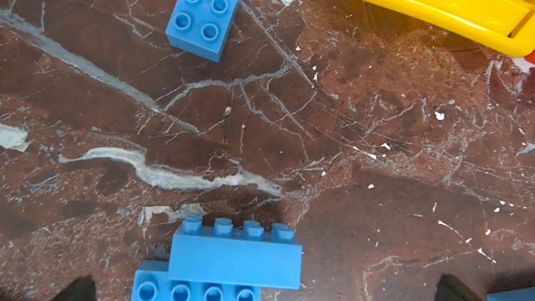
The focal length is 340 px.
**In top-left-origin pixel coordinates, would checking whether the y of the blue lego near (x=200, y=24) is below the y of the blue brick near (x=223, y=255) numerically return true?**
yes

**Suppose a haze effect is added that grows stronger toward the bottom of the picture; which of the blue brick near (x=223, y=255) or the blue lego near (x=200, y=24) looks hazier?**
the blue brick

